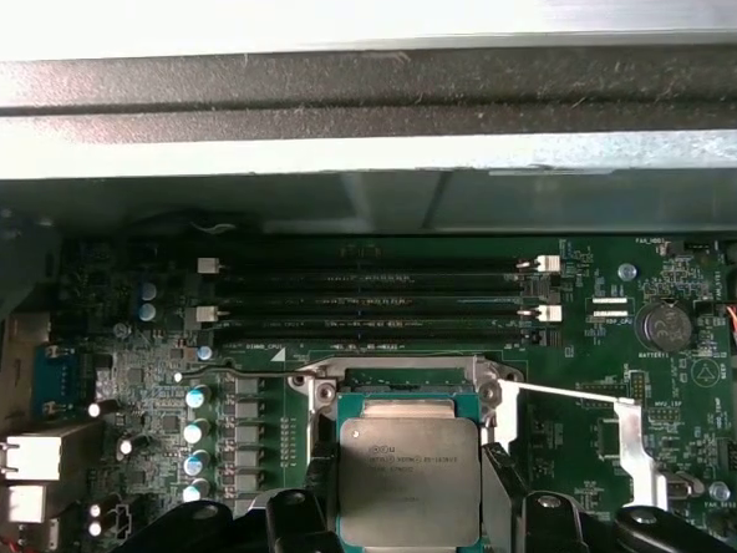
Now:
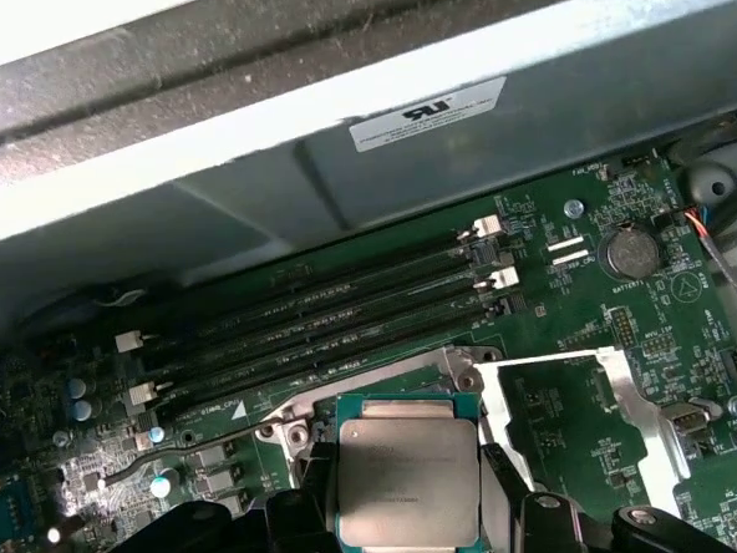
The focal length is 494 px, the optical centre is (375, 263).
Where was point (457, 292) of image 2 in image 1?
[501, 312]
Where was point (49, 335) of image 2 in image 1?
[135, 238]
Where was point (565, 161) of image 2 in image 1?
[633, 228]
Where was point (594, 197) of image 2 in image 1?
[648, 267]
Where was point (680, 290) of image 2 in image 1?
[699, 373]
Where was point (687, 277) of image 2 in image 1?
[709, 364]
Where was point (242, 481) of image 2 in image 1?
[264, 416]
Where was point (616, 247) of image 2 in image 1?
[655, 317]
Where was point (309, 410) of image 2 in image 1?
[341, 374]
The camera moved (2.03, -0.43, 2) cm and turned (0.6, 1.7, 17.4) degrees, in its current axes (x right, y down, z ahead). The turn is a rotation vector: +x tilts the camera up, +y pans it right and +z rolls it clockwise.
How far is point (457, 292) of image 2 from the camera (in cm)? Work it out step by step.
Same point in image 1: (501, 312)
Lens distortion: small
Without the rotation = (501, 312) rotated by (-0.6, -1.7, -17.4) degrees = (495, 279)
Disparity in x = 495 - 457 = 38 px
Pixels from centre = 495 - 375 = 120 px
Depth = (focal length * move right - pixels from centre * move ahead) / disparity = (494 * 2.03 - 120 * 2) / 38 = (1002.82 - 240) / 38 = 762.82 / 38 = 20.1 cm
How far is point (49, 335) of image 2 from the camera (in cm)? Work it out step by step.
Same point in image 1: (135, 238)
Lens distortion: small
Without the rotation = (135, 238) rotated by (-0.6, -1.7, -17.4) degrees = (121, 319)
Disparity in x = 121 - 49 = 72 px
Pixels from centre = 121 - 375 = -254 px
Depth = (focal length * move right - pixels from centre * move ahead) / disparity = (494 * 2.03 - (-254) * 2) / 72 = (1002.82 - (-508)) / 72 = 1510.82 / 72 = 21.0 cm
